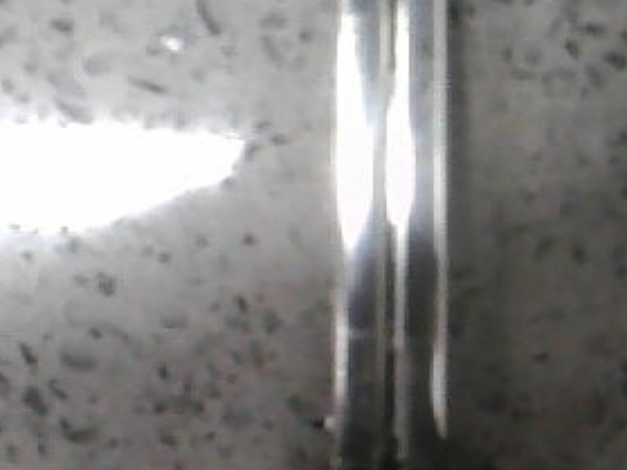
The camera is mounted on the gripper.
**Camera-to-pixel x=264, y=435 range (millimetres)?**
approx. 122 mm

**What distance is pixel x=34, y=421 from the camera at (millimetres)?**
approx. 122 mm

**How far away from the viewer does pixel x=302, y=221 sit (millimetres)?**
approx. 115 mm

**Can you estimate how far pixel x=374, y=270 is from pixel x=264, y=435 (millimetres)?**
approx. 23 mm

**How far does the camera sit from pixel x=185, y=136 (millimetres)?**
approx. 113 mm

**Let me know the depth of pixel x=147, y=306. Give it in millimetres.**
approx. 118 mm

